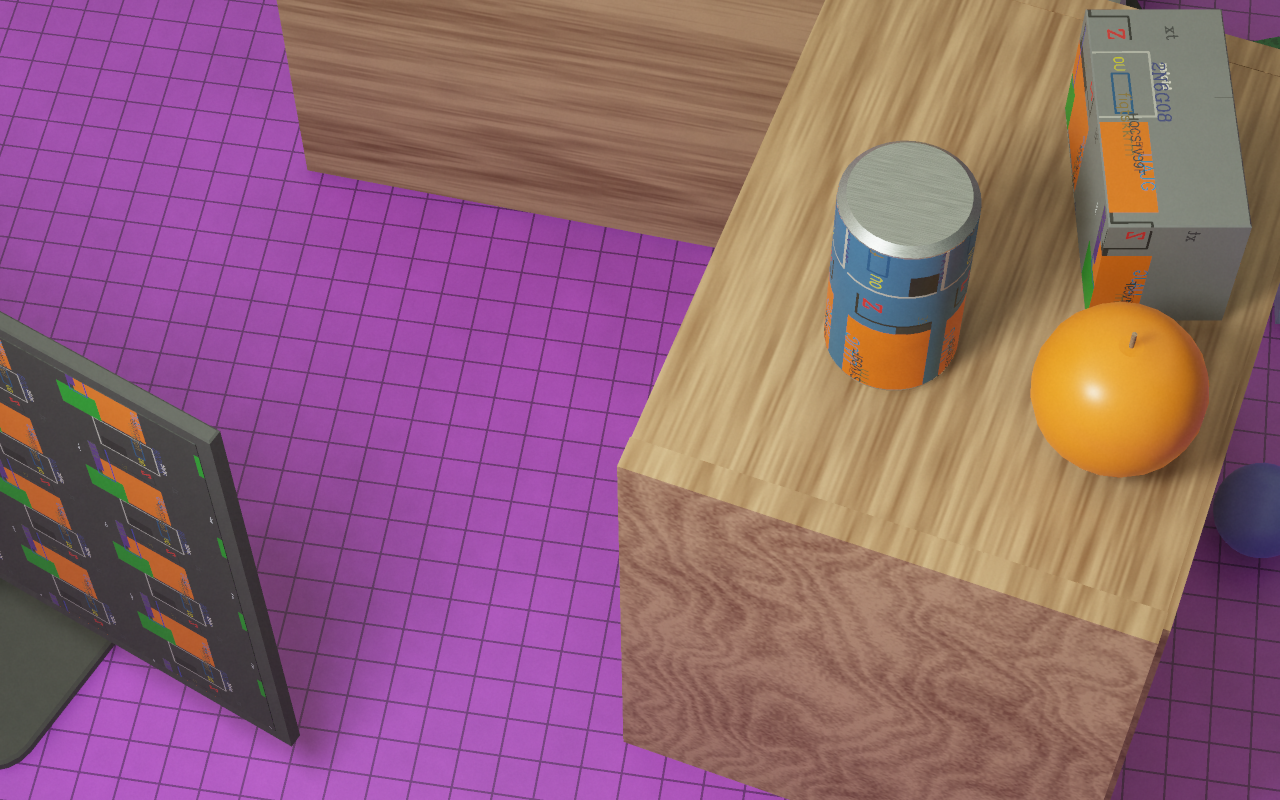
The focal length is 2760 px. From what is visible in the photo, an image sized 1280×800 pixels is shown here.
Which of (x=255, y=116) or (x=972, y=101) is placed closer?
(x=972, y=101)

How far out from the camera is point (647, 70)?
1633mm

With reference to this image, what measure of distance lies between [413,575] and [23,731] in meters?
0.244

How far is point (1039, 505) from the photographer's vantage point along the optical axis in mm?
1313

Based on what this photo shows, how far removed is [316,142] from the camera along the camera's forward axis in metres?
1.776

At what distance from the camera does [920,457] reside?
1.327 m

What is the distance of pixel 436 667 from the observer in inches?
63.86

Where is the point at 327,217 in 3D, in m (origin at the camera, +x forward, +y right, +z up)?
(1.790, -0.203, 0.118)

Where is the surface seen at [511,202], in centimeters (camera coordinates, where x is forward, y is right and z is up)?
(178.3, -8.3, 12.8)

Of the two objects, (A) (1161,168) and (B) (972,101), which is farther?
(B) (972,101)

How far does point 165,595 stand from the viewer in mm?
1425

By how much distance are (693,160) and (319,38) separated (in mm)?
240

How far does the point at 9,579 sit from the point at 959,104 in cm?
59.2

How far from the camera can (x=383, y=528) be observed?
1.671 m

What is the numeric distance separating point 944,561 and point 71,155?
771 mm

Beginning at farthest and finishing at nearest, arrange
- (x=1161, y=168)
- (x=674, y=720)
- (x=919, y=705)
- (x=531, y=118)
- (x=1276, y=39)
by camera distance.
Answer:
(x=1276, y=39) → (x=531, y=118) → (x=674, y=720) → (x=919, y=705) → (x=1161, y=168)

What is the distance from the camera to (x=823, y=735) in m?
1.489
